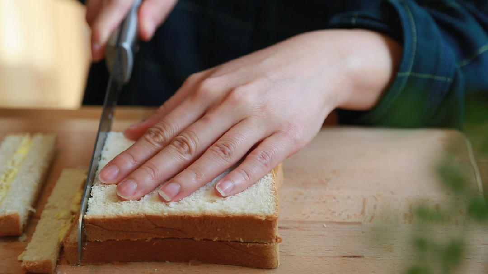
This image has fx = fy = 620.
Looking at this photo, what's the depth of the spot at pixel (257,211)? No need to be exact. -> ~13 inches.
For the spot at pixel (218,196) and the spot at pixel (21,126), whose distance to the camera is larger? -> The spot at pixel (21,126).
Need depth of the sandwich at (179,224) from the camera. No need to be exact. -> ~13 inches.
